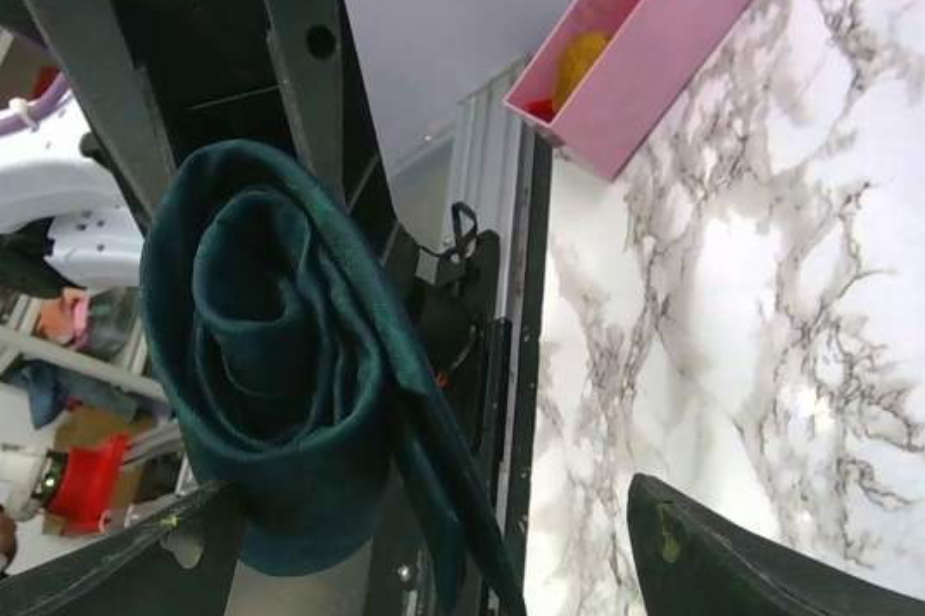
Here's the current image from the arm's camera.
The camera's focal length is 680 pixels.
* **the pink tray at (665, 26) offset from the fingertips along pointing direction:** 386 millimeters
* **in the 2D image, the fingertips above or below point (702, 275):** Below
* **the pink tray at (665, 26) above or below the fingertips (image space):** Above
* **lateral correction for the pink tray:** Right
